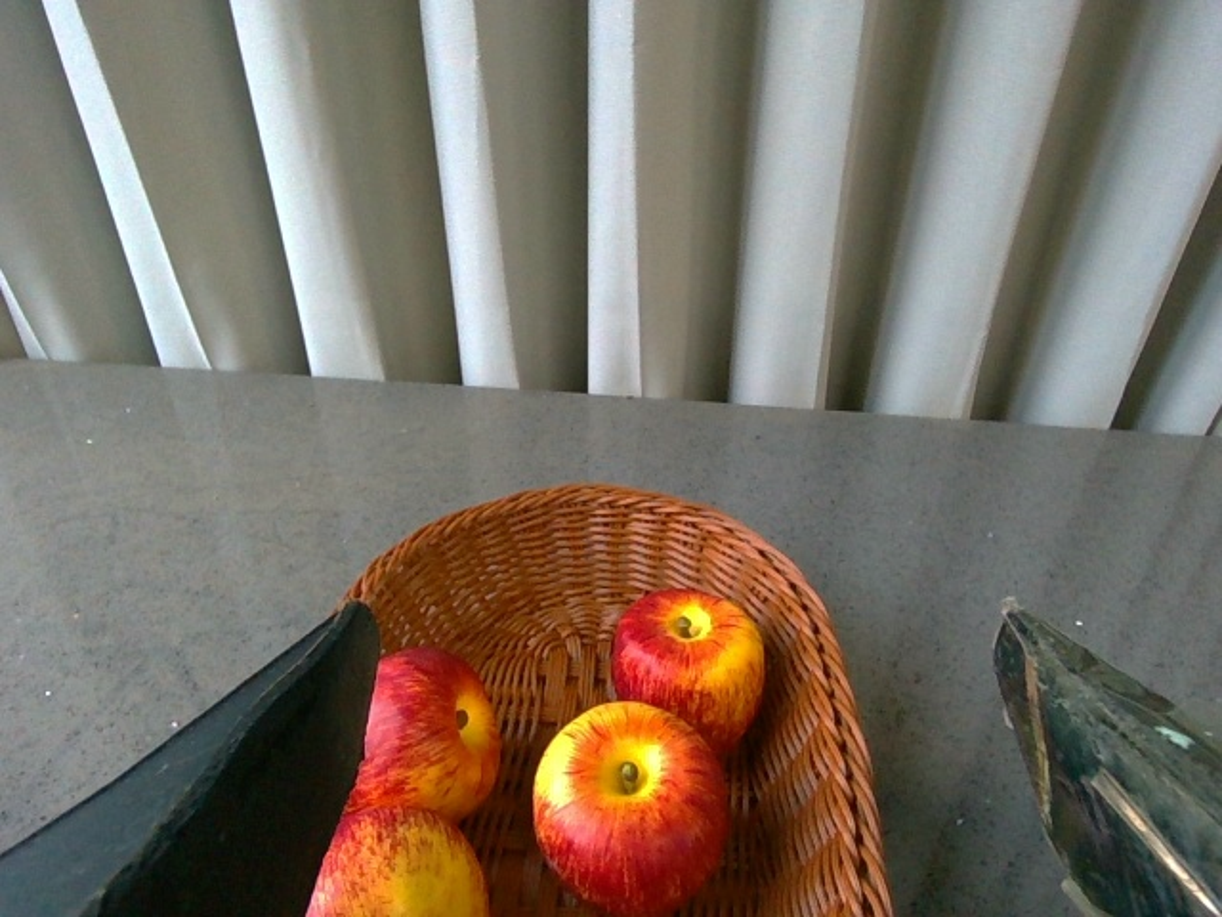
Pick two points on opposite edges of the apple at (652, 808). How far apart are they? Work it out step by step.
Real size: about 7.0 cm
Edges: (533, 808), (728, 808)
Size in the image = 728 - 533 = 195 px
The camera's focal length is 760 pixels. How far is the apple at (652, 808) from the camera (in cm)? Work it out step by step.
Depth = focal length * real size / size in the image = 760 * 7.0 / 195 = 27.3 cm
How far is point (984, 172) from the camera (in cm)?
55.5
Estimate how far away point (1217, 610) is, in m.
0.461
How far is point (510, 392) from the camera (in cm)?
70.6
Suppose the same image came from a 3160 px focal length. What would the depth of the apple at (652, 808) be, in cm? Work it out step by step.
Depth = focal length * real size / size in the image = 3160 * 7.0 / 195 = 113.4 cm
